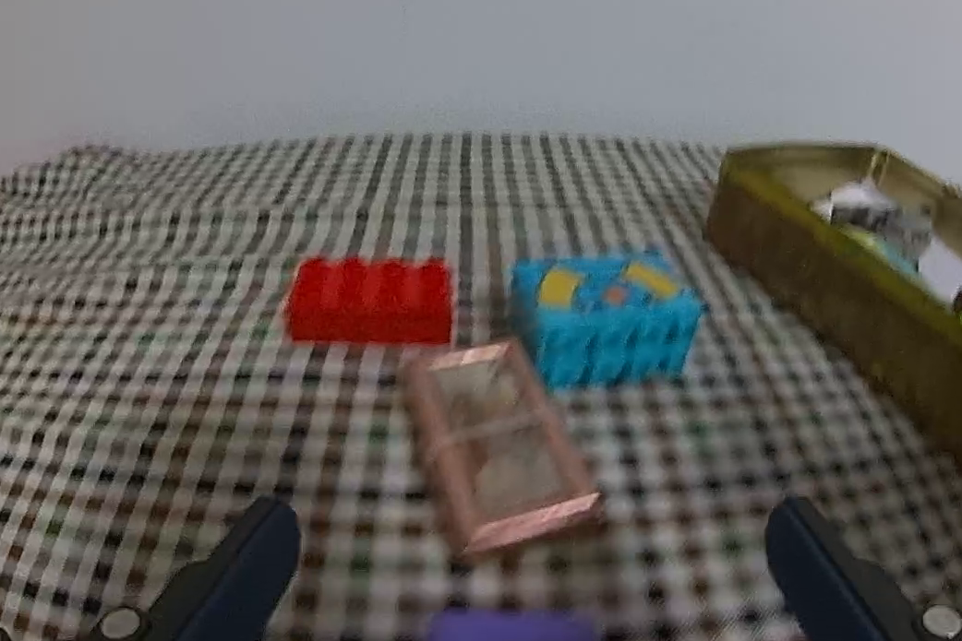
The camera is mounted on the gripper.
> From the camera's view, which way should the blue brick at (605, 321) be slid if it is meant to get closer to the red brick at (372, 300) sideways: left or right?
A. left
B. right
A
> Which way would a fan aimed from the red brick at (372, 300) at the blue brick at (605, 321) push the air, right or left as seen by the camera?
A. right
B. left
A
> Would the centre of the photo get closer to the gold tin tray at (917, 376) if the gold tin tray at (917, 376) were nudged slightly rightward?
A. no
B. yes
A
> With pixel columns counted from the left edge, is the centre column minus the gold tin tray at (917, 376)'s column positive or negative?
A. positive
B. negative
B
